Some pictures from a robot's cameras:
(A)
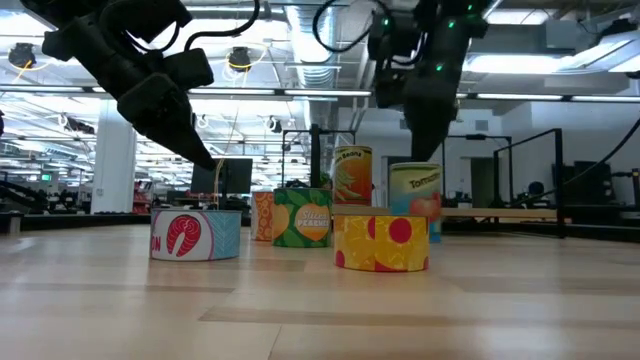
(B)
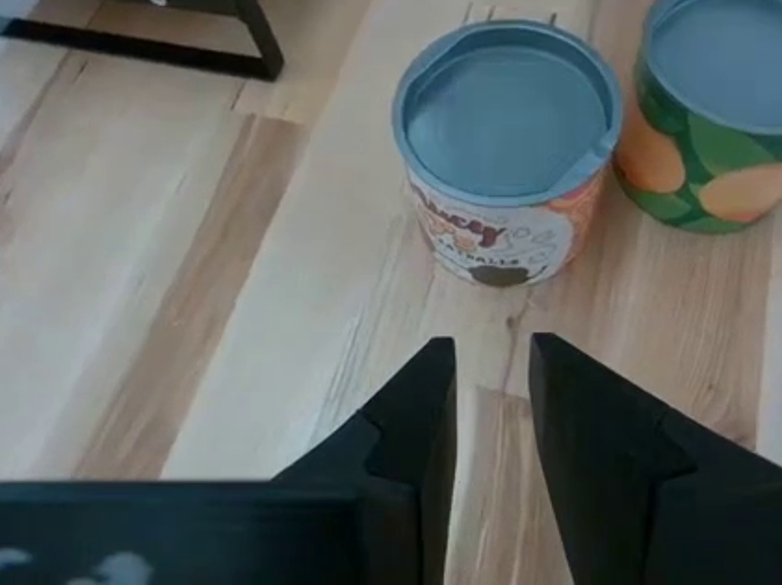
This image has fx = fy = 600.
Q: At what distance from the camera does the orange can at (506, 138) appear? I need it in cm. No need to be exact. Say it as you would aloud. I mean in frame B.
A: Seventeen centimetres
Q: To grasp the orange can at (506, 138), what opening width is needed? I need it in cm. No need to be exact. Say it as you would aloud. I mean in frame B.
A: Six centimetres
